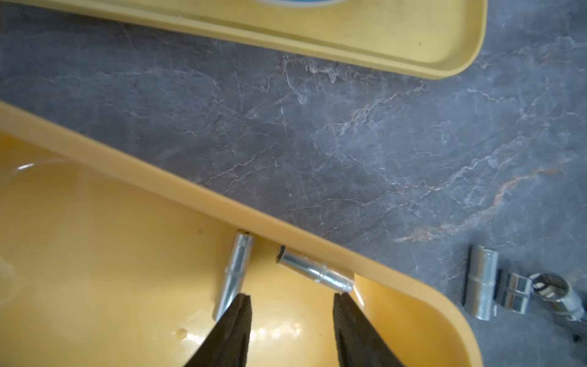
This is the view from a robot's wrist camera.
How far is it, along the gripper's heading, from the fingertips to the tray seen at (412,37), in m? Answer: Approx. 0.105 m
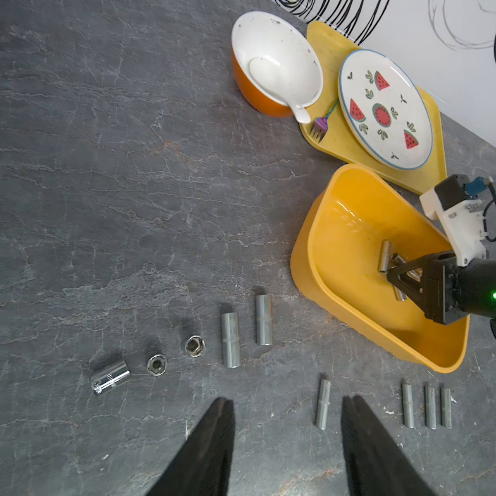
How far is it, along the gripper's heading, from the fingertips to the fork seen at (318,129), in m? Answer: Approx. 0.360 m
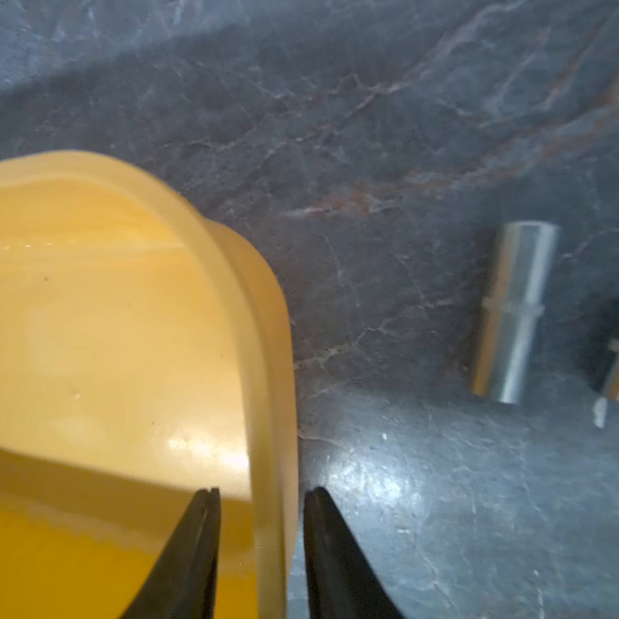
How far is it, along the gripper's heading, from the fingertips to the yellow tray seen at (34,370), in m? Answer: Approx. 0.082 m
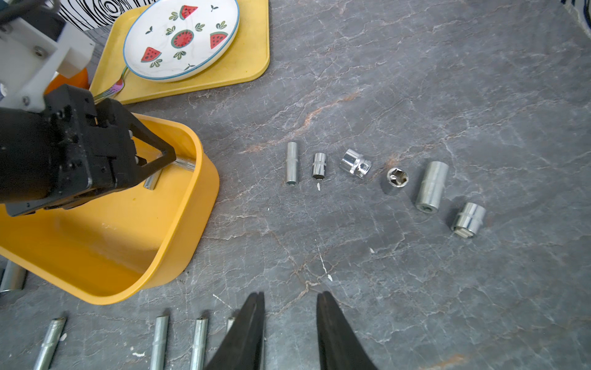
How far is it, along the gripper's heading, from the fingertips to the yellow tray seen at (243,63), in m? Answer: Approx. 0.299 m
